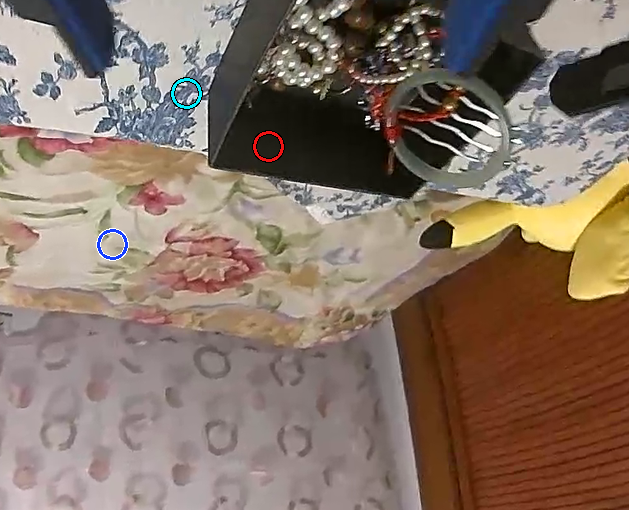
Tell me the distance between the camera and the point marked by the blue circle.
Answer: 0.983 m
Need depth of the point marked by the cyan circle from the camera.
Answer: 0.277 m
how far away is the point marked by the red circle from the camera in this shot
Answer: 0.268 m
